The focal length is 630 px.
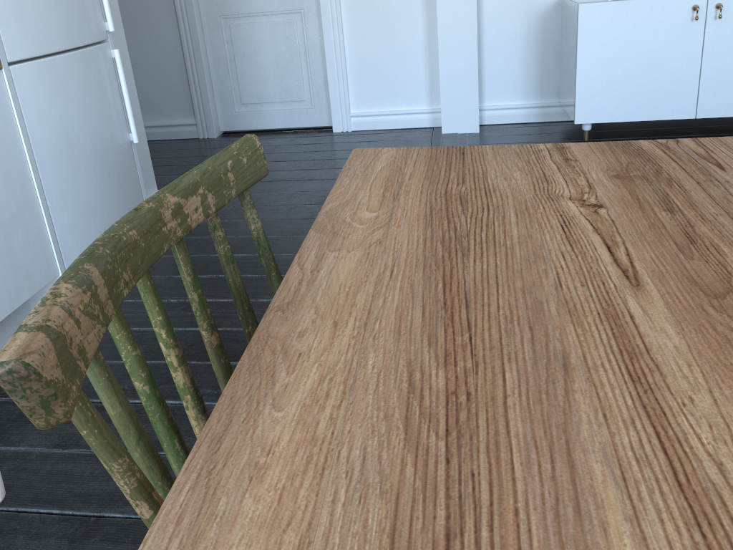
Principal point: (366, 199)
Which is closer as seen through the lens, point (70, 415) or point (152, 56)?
point (70, 415)

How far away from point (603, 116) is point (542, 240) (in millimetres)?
2878

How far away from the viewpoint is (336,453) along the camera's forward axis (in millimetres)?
399

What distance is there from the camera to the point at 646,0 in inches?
121

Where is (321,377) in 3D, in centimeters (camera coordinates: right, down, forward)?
(-3, 13, 47)

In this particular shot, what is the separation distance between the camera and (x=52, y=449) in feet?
4.86

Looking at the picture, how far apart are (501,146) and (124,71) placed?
2.06 meters

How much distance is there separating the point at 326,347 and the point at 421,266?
0.53ft

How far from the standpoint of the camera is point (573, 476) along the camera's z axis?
37 cm

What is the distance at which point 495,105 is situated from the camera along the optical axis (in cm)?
390

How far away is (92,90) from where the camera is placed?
222cm

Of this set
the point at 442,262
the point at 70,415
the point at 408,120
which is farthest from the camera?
the point at 408,120

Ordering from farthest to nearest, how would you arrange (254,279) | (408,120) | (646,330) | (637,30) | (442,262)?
(408,120)
(637,30)
(254,279)
(442,262)
(646,330)

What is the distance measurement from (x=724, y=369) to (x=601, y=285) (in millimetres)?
138

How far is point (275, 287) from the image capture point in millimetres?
747

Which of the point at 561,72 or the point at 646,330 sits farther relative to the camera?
the point at 561,72

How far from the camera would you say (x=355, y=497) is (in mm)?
365

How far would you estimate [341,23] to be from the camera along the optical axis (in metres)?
3.84

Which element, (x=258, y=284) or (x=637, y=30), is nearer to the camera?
(x=258, y=284)

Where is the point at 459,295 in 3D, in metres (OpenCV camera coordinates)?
(0.08, 0.09, 0.57)

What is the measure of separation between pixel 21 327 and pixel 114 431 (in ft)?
4.31

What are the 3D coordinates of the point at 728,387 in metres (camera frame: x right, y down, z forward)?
(0.25, 0.13, 0.43)

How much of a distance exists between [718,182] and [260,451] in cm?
66
